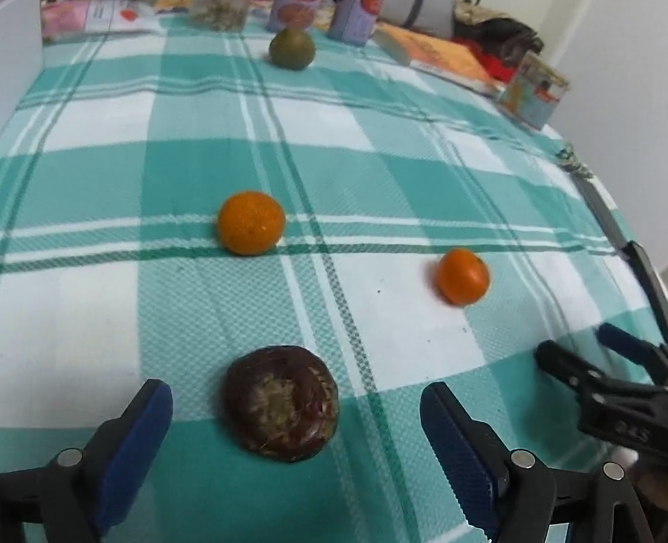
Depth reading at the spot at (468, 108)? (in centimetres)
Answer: 44.2
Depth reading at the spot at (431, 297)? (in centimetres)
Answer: 19.3
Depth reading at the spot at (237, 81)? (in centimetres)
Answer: 28.1
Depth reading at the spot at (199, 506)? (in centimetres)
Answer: 9.7
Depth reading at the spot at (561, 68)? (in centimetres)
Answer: 177.3
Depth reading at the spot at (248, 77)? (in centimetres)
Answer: 29.2
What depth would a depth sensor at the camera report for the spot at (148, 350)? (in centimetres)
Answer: 12.5
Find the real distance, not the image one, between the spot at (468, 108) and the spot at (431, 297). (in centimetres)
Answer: 37.7
